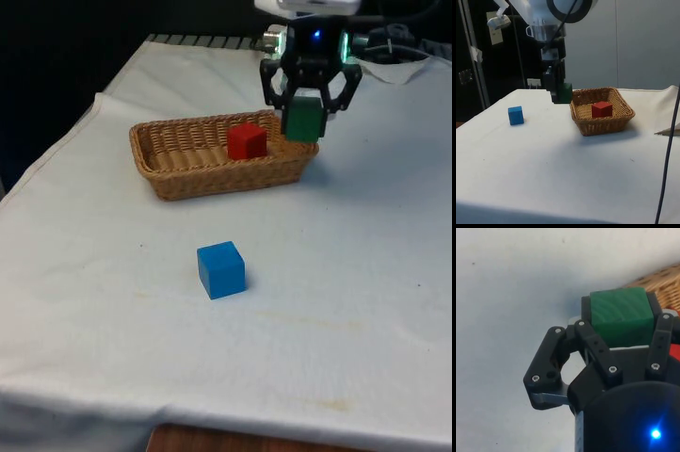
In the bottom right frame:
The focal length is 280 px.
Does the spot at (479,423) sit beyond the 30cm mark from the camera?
yes
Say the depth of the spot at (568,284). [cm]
That's 38.0cm.
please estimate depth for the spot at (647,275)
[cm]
Somewhere near 37.3cm.
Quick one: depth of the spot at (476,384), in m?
That's 0.497m.
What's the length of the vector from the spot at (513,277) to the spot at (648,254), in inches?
Estimated: 6.9in.
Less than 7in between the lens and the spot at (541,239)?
no
